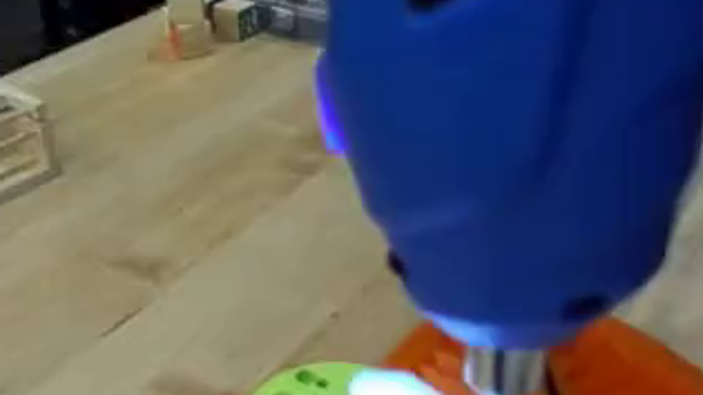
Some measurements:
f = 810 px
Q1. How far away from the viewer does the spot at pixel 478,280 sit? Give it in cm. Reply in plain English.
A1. About 12 cm.

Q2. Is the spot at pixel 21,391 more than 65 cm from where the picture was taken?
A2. No.

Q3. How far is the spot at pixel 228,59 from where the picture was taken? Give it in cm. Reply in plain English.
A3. 73 cm.

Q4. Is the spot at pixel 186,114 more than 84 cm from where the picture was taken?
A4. No.

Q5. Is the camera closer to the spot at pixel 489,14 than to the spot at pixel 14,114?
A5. Yes.

